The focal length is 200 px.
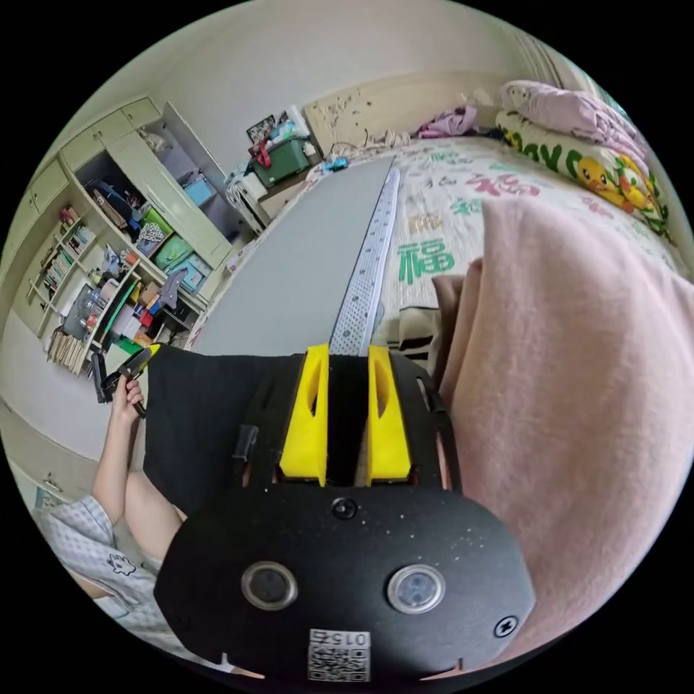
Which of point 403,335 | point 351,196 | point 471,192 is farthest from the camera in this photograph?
point 351,196

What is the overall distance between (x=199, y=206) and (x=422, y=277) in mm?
4012

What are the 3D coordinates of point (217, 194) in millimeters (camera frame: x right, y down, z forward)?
(-2344, -2859, 2575)

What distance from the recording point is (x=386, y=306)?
16.03 inches

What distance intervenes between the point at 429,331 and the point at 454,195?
64.1 cm

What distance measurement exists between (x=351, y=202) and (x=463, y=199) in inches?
19.67

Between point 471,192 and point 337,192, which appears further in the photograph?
point 337,192

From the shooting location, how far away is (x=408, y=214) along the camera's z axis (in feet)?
1.874

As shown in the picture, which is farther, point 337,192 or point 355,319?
point 337,192

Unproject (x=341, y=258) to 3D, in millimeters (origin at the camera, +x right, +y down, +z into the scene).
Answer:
(-12, -272, 553)

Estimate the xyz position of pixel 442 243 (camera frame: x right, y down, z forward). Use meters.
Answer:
(0.247, -0.278, 0.442)

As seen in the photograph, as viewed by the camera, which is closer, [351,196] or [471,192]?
[471,192]

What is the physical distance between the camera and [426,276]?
411 millimetres

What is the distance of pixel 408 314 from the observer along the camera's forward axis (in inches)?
13.90

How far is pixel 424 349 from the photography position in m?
0.308

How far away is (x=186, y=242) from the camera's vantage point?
2.304 m

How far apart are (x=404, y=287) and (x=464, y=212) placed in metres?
0.381

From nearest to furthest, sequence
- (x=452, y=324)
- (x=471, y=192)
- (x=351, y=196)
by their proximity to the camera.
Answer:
(x=452, y=324) < (x=471, y=192) < (x=351, y=196)

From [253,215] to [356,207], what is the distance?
2484 millimetres

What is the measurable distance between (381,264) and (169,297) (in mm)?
2504

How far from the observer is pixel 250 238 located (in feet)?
10.848

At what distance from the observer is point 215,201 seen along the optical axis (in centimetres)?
261.4

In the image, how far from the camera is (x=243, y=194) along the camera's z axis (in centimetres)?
200.8
